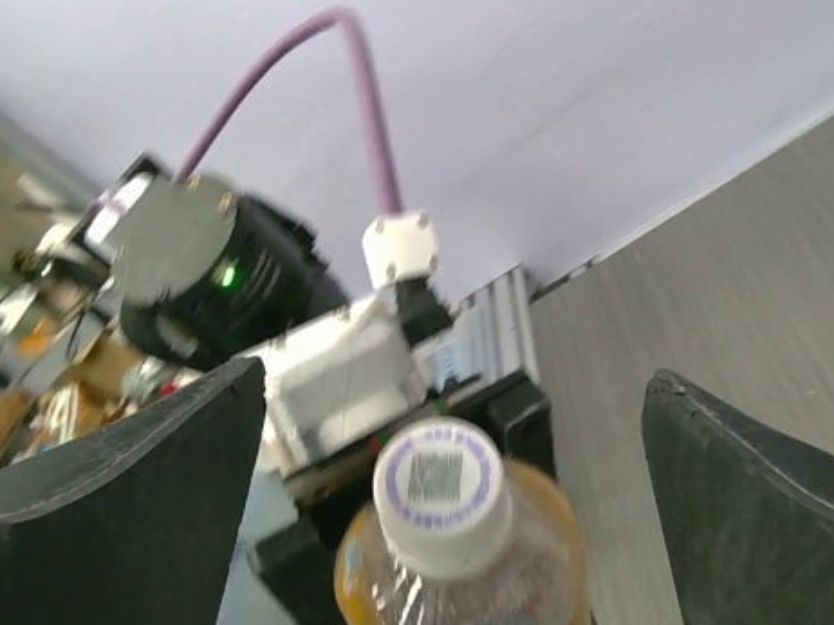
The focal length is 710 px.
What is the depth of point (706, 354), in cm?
57.7
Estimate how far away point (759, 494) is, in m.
0.089
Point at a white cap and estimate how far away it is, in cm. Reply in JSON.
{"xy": [443, 495], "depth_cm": 15.0}
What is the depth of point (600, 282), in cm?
72.7
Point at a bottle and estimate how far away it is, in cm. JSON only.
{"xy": [463, 586], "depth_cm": 15.7}
